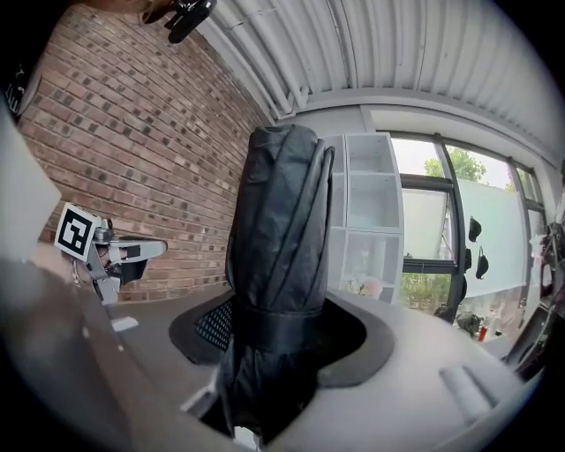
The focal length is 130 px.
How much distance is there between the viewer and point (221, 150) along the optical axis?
84.9cm

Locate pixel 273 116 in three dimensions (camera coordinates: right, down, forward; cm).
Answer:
(-9.5, -132.2, 140.8)

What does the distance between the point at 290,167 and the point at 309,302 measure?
0.266 feet

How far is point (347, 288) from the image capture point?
1.484ft

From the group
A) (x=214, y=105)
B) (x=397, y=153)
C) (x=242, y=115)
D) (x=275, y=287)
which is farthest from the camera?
(x=397, y=153)

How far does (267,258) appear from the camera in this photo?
7.3 cm

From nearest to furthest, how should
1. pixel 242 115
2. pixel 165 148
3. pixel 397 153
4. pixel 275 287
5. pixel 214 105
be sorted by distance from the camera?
1. pixel 275 287
2. pixel 165 148
3. pixel 214 105
4. pixel 242 115
5. pixel 397 153

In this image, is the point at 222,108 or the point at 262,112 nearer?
the point at 222,108

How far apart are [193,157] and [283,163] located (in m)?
0.869

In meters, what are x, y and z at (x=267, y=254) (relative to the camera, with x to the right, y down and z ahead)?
(-0.008, 0.018, 0.073)

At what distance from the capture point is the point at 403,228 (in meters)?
0.507

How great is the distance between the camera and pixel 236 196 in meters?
1.036

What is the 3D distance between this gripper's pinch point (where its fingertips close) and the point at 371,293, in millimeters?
483

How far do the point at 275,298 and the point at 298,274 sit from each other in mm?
20

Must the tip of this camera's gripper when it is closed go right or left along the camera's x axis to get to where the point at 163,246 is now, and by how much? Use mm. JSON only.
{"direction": "left", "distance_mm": 207}

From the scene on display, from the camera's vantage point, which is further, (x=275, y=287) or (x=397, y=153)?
(x=397, y=153)

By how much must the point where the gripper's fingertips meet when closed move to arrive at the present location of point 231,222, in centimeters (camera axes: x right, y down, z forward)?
(-37.9, -4.7, 90.7)

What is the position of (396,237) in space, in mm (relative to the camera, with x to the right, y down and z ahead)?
(566, 78, 530)

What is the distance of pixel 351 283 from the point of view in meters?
0.445

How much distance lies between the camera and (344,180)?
68.8cm

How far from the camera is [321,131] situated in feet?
3.947

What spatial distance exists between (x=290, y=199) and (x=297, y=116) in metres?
1.848

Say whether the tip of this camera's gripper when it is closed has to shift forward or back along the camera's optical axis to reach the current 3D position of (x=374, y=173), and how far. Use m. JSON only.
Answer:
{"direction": "forward", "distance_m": 0.509}

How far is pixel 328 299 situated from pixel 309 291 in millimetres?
20

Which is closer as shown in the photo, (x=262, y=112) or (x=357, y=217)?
(x=357, y=217)

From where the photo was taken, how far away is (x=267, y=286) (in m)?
0.071
